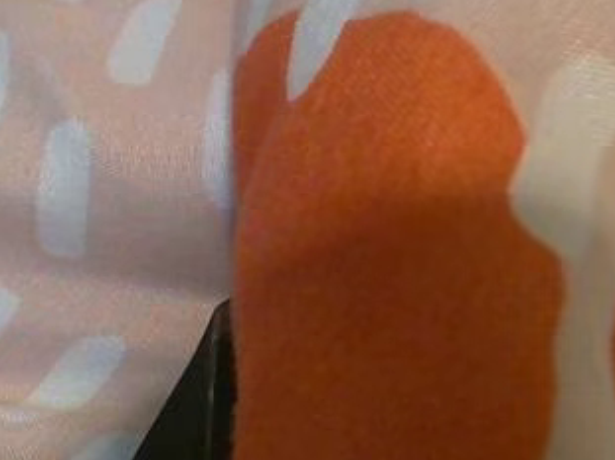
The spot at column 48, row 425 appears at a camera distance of 3.9 in.
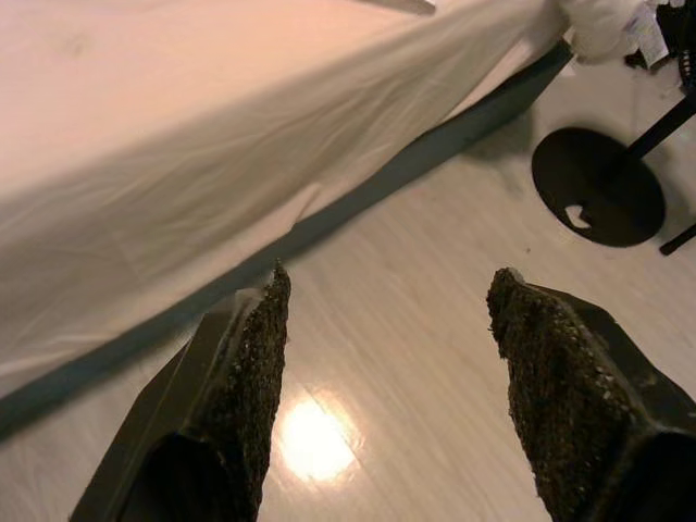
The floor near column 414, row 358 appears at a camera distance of 30.5 in.
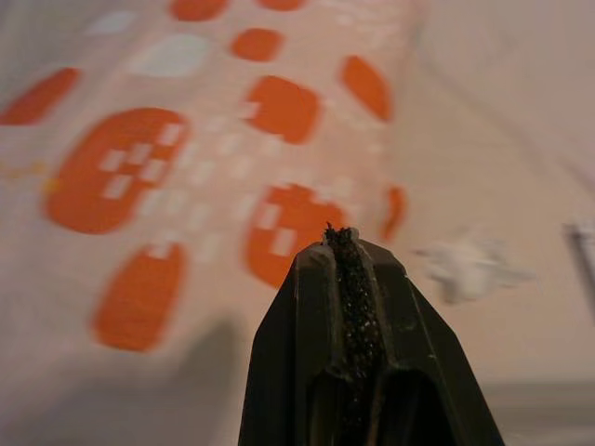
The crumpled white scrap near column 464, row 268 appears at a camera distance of 14.1 in.
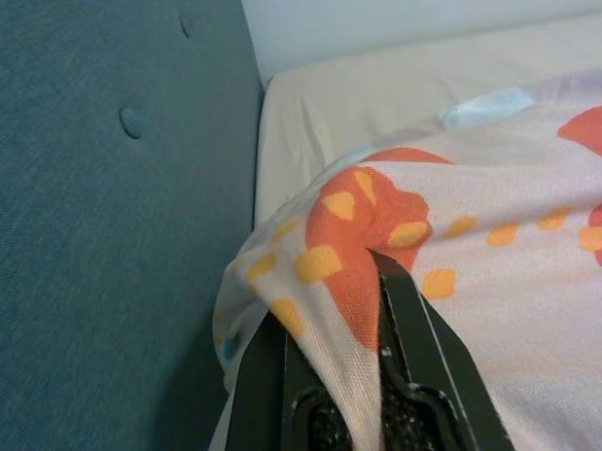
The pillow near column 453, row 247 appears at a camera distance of 4.4 in.
